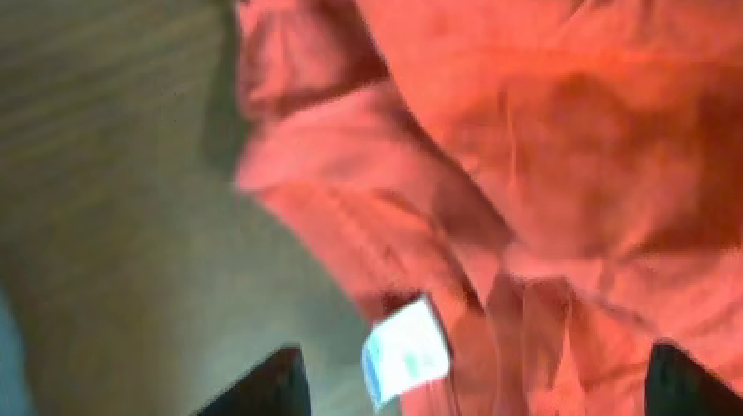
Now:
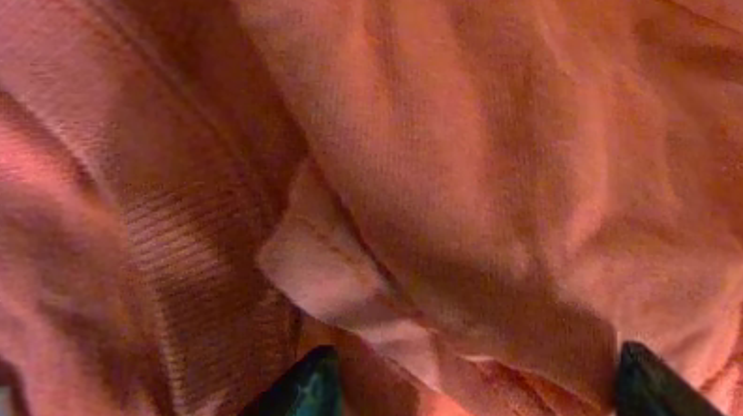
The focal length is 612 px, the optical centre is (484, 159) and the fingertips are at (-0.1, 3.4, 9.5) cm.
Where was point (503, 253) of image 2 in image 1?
[585, 262]
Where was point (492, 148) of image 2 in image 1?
[583, 210]
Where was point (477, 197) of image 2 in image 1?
[570, 239]
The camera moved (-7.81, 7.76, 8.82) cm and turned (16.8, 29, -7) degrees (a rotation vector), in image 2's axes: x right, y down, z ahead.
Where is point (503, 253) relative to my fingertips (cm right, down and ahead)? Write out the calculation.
Match in image 1: (585, 262)
Lens distortion: small
With the camera's turn undone = (585, 262) rotated by (-16.8, -29, 7) degrees = (229, 471)
Disparity in x = 229 - 503 = -274 px
Pixels from centre = 229 - 484 = -255 px
Depth = (focal length · move right - pixels from centre · move ahead) / disparity = (612 · (-7.81) - (-255) · 8.82) / (-274) = (-4779.72 - (-2249.1)) / (-274) = -2530.62 / (-274) = 9.2 cm
Right of the camera = (x - centre x) · depth / focal length = (503 - 484) · 9.2 / 612 = 0.3 cm
Down from the camera = (y - centre y) · depth / focal length = (253 - 159) · 9.2 / 612 = 1.4 cm
From the fingertips = (right, down, depth) - fingertips = (0.3, 1.4, 9.2) - (-0.1, 3.4, 9.5) = (0.4, -2.0, -0.3) cm
Would closing now pinch that exact spot? no
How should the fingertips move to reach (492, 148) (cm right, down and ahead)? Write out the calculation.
Match in image 1: (583, 210)
Lens distortion: small
With the camera's turn undone = (583, 210) rotated by (-16.8, -29, 7) degrees = (236, 406)
Disparity in y = 406 - 148 = 258 px
Pixels from centre = 406 - 159 = 247 px
Depth = (focal length · move down - pixels from centre · move ahead) / disparity = (612 · 7.76 - 247 · 8.82) / 258 = (4749.12 - 2178.54) / 258 = 2570.58 / 258 = 10.0 cm
Right of the camera = (x - centre x) · depth / focal length = (492 - 484) · 10.0 / 612 = 0.1 cm
Down from the camera = (y - centre y) · depth / focal length = (148 - 159) · 10.0 / 612 = -0.2 cm
From the fingertips = (right, down, depth) - fingertips = (0.1, -0.2, 10.0) - (-0.1, 3.4, 9.5) = (0.2, -3.6, 0.5) cm
Would closing now pinch that exact spot? no
